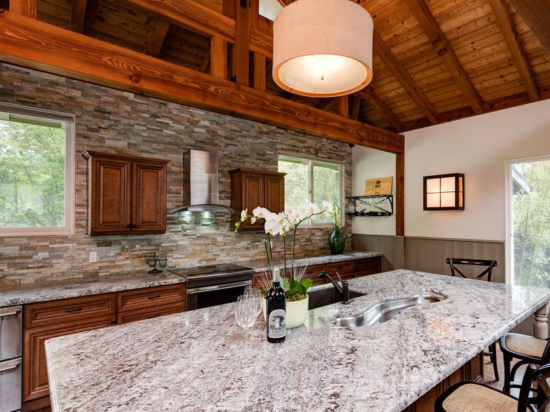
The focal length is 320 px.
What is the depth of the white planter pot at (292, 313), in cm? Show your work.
Endpoints: (263, 312), (308, 312)
Physical size: about 23.0 cm
Apparent size = 308 - 263 = 45 px
Distance = focal length * physical size / apparent size = 320 * 23.0 / 45 = 163.6 cm
